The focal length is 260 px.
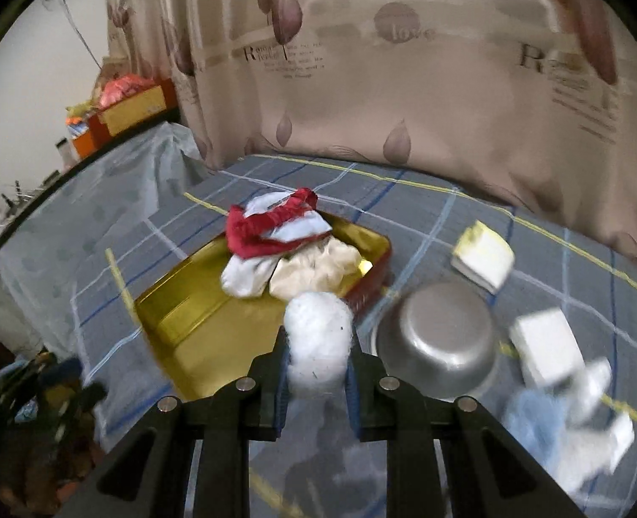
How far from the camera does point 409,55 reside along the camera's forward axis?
0.297m

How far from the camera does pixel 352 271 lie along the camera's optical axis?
27.7 centimetres

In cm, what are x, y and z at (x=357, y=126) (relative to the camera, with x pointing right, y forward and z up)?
(7.3, 43.8, 24.8)

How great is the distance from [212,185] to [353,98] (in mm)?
354

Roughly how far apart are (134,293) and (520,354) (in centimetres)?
47.2

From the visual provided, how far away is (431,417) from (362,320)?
183mm

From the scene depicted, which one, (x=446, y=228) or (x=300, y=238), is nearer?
(x=300, y=238)

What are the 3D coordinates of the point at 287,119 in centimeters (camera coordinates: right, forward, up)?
(-6.9, 53.3, 31.9)

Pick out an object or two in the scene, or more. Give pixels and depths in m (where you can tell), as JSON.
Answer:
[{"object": "yellowish-white sponge", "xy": [483, 257], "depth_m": 0.249}, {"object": "upturned steel bowl", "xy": [439, 340], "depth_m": 0.174}, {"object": "white fluffy wad", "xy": [319, 340], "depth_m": 0.101}, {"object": "white block", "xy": [547, 348]}]

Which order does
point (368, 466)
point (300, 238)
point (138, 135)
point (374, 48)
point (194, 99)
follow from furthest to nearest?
1. point (138, 135)
2. point (194, 99)
3. point (374, 48)
4. point (300, 238)
5. point (368, 466)

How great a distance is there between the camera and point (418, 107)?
1.138 feet

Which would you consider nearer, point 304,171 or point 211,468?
point 211,468

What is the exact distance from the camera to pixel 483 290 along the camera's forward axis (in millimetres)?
246

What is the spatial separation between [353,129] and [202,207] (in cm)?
32.6

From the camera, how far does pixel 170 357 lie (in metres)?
0.223

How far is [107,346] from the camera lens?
0.240m

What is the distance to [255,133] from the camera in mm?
632

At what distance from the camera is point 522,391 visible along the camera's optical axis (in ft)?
0.512
